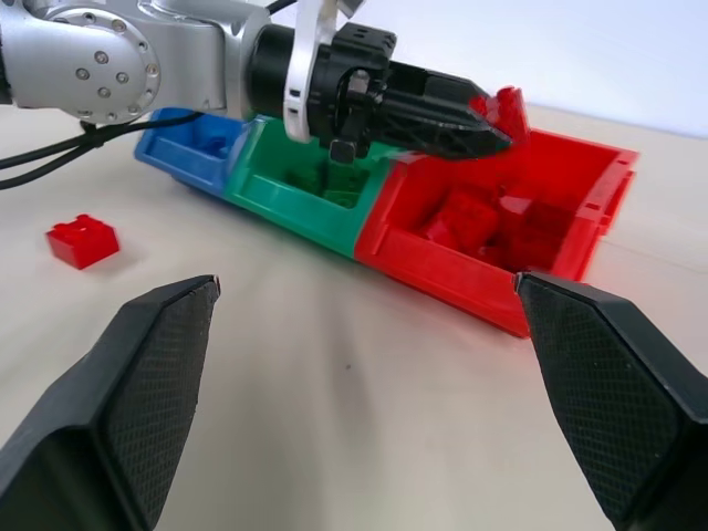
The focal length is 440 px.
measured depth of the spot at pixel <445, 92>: 211 millimetres
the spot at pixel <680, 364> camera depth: 62 millimetres
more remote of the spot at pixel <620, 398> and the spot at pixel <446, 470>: the spot at pixel <446, 470>
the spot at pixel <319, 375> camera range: 223 millimetres
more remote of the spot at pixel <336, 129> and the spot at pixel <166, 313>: the spot at pixel <336, 129>
